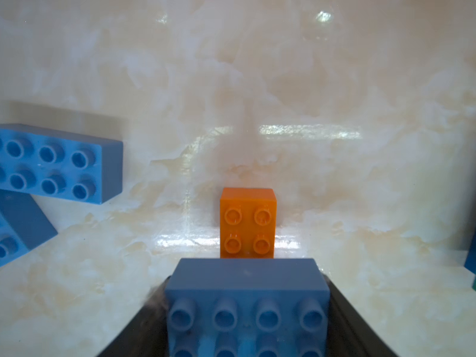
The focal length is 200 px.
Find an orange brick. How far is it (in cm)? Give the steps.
Pixel: (248, 206)
Endpoints: (220, 222), (275, 222)
Size in pixels = 275 - 220 = 55 px
Actual size ≈ 3.1 cm
Distance = focal length * actual size / size in pixels = 200 * 3.1 / 55 = 11.3 cm
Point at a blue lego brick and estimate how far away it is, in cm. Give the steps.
Pixel: (250, 307)
Endpoints: (170, 308), (328, 308)
Size in pixels = 328 - 170 = 158 px
Actual size ≈ 6.0 cm
Distance = focal length * actual size / size in pixels = 200 * 6.0 / 158 = 7.6 cm
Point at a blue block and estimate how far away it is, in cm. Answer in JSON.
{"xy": [2, 225], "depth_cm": 11.6}
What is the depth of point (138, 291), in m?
0.146
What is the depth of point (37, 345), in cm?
15.6
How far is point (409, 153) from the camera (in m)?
0.126
